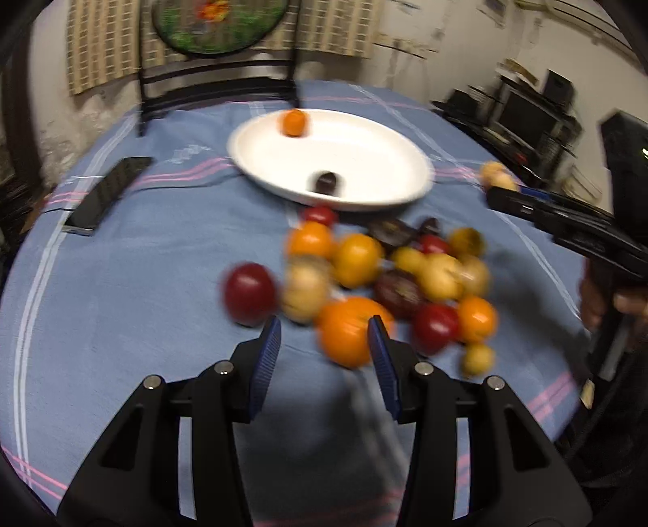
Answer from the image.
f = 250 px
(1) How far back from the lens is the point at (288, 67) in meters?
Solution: The point at (288, 67) sits about 0.442 m away.
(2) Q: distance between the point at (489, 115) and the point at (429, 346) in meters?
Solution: roughly 1.780 m
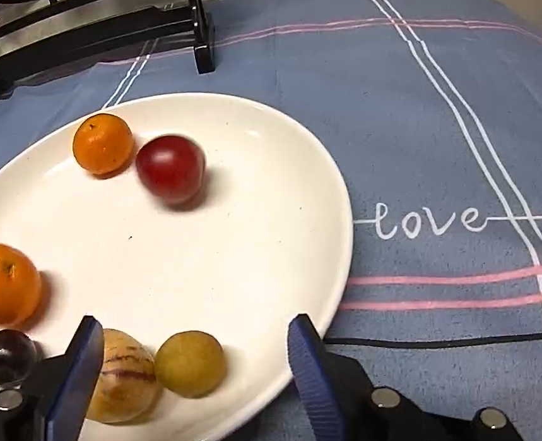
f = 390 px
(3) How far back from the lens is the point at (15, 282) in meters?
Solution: The point at (15, 282) sits about 0.170 m away.
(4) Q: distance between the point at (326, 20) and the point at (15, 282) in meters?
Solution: roughly 0.405 m
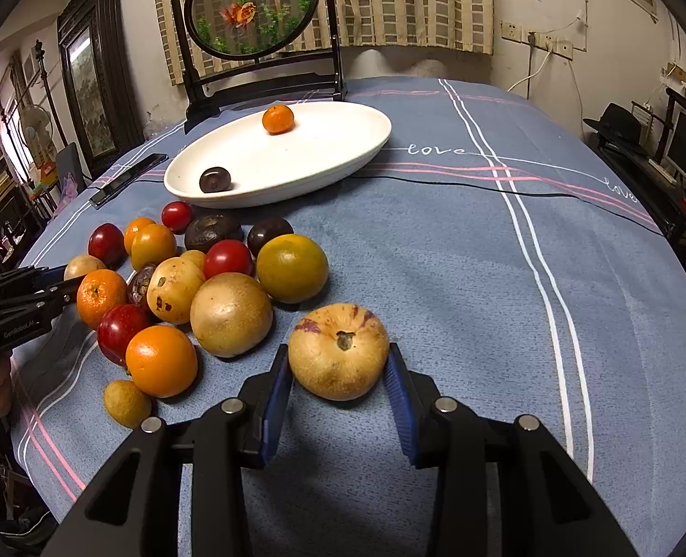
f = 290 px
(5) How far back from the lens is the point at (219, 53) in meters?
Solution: The point at (219, 53) sits about 0.426 m away.
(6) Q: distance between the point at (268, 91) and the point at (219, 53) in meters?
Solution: roughly 0.156 m
